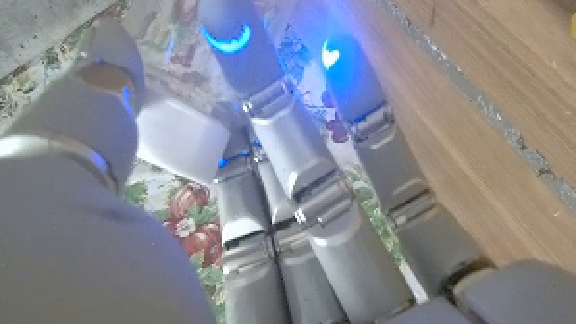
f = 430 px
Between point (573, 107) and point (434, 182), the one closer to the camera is point (573, 107).
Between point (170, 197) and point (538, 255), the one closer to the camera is point (538, 255).
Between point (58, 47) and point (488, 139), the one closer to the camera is point (488, 139).
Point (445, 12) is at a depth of 32.6 cm.
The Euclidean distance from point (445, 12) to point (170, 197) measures 49.6 cm.
